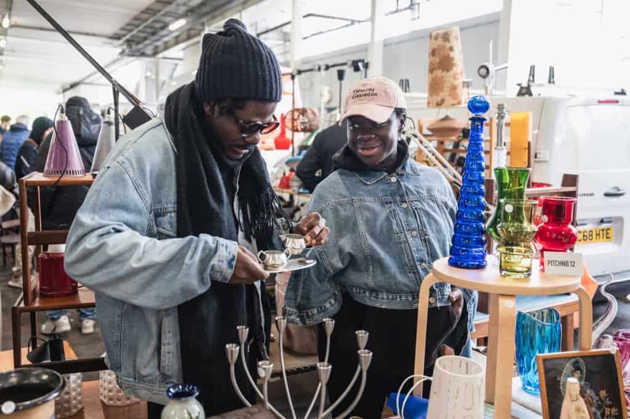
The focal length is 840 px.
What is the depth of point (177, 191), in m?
1.949
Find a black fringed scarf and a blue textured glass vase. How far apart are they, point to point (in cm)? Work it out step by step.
Black fringed scarf: at (217, 221), depth ≈ 197.6 cm
Blue textured glass vase: at (471, 197), depth ≈ 204.9 cm
Offset in the image plane ≈ 61.0 cm
Depth offset = 204.9 − 197.6 = 7.3 cm
Distance = √(offset in the image plane² + depth offset²) = √(61.0² + 7.3²) = 61.4 cm
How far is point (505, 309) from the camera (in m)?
1.856
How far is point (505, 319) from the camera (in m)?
1.861
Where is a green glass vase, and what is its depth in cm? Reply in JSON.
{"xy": [517, 237], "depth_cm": 193.8}
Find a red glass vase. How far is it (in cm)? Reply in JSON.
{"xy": [555, 225], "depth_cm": 198.3}
